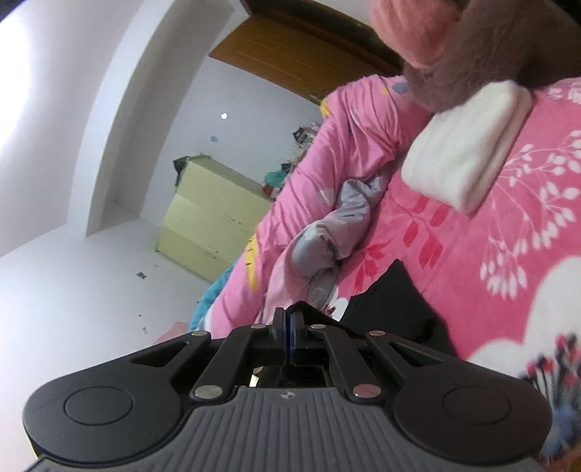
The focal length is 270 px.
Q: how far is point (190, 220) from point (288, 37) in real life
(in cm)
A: 197.8 cm
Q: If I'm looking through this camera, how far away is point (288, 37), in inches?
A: 76.8 in
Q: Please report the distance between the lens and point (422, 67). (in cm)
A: 37.8 cm
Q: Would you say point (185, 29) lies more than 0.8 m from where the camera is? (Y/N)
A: Y
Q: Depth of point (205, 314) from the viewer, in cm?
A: 86.7 cm
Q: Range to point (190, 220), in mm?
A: 2401 mm
